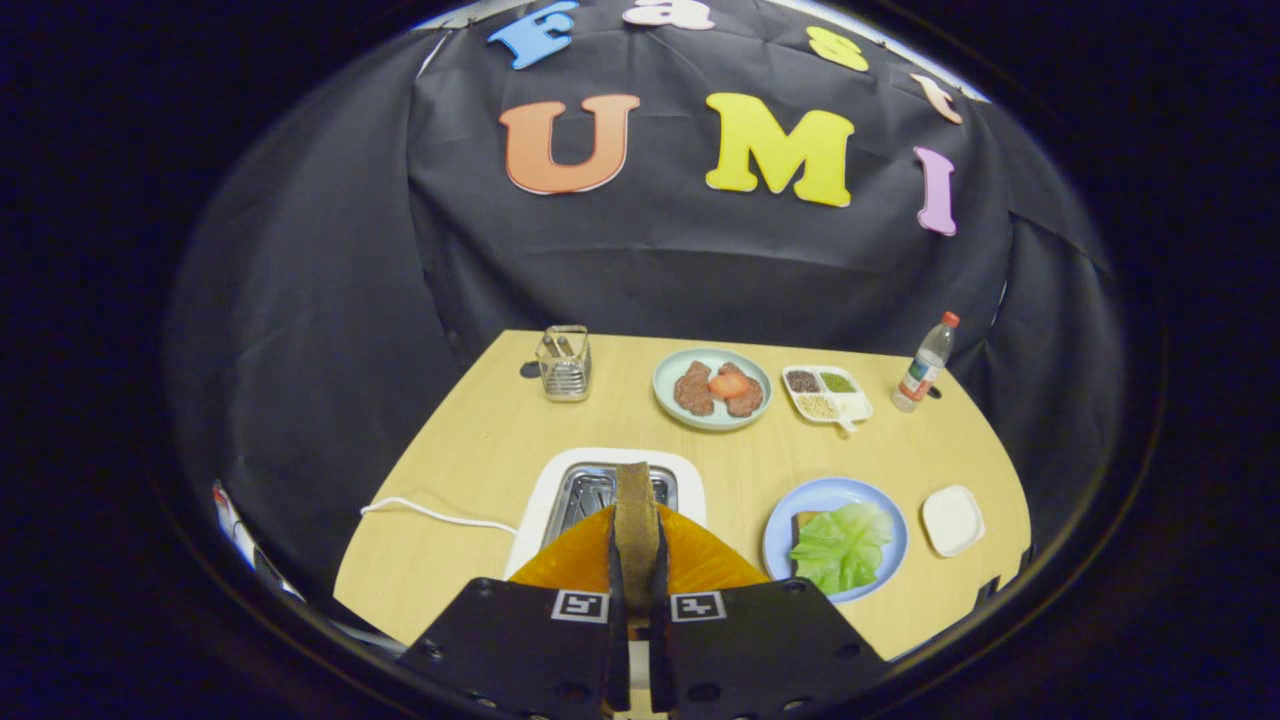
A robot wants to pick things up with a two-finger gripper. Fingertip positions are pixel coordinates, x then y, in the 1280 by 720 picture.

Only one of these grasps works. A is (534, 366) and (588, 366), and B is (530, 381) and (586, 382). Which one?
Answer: A

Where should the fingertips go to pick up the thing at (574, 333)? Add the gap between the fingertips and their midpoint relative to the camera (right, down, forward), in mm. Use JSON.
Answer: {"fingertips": [[534, 362], [590, 356]], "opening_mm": 90, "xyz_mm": [-137, -14, 499]}

